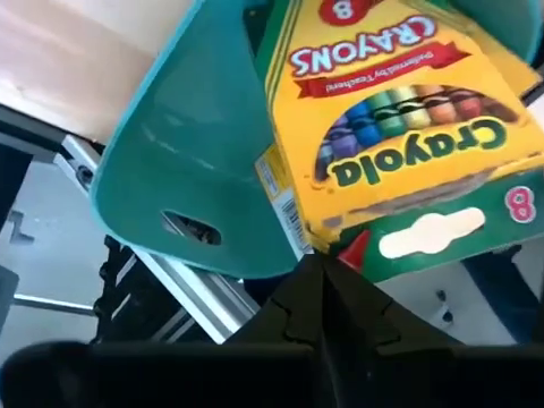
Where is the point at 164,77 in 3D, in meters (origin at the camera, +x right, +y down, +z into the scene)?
(-0.046, -0.055, 0.162)

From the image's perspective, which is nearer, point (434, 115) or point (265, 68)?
point (434, 115)

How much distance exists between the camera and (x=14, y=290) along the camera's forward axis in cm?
78.1

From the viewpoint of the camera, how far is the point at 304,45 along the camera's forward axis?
12.9 cm

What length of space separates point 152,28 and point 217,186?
8.2 centimetres

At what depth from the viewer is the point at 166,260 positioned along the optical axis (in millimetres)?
176

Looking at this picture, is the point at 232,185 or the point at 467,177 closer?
the point at 467,177

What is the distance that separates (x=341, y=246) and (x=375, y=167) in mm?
26

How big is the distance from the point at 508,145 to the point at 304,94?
0.06 m

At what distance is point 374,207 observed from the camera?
0.11 m

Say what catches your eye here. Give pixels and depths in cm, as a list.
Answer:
- yellow-green crayon box [409,125]: 11.0 cm
- teal tray [183,170]: 19.3 cm

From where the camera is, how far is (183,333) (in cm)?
28.6

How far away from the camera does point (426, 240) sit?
0.10m

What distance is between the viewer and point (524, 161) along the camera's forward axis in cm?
9.9

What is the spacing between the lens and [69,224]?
1166 millimetres

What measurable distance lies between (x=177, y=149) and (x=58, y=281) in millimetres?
1395

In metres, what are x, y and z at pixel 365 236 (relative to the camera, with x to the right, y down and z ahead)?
(0.028, 0.010, 0.108)

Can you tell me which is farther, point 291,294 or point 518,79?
point 518,79
